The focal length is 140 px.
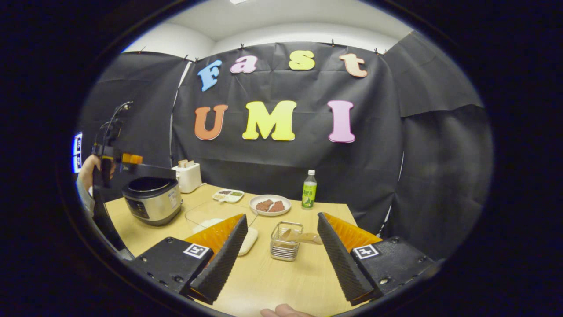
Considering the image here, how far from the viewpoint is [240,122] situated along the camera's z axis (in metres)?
0.896

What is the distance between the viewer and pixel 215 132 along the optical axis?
3.003 ft

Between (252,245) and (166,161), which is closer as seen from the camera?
(252,245)

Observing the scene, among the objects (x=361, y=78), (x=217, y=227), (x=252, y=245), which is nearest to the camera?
(x=217, y=227)

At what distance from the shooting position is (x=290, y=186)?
0.883 meters

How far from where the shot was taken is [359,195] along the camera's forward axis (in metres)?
0.812

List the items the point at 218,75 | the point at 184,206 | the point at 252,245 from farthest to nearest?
the point at 218,75 > the point at 184,206 > the point at 252,245

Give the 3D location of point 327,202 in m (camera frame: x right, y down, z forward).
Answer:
(0.298, 0.302, 0.857)

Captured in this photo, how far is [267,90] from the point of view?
2.793 feet

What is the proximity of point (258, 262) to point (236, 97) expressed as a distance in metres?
1.049

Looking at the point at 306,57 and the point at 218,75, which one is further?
the point at 218,75

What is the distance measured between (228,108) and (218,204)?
28.84 inches

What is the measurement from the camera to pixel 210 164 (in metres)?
0.936

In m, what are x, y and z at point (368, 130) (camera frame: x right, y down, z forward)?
(0.542, -0.222, 0.750)

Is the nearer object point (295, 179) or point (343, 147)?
point (343, 147)

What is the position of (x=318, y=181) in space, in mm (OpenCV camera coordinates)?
(225, 135, 849)

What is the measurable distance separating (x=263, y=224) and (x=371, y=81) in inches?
45.04

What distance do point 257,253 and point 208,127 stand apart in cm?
95.9

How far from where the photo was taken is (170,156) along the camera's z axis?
3.120 feet

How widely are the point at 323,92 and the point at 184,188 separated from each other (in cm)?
106.8

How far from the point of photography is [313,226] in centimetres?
47.7

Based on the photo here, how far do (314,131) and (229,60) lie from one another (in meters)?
0.995

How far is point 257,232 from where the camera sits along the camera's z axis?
0.422 m
